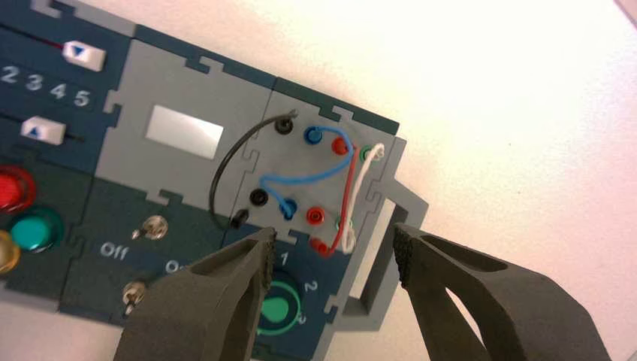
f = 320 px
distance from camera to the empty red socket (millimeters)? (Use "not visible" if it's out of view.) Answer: Looking through the camera, the empty red socket is about 248 millimetres away.
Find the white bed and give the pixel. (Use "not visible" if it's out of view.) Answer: not visible
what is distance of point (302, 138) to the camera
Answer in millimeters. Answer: Seen from the camera, point (302, 138) lies at a depth of 240 millimetres.
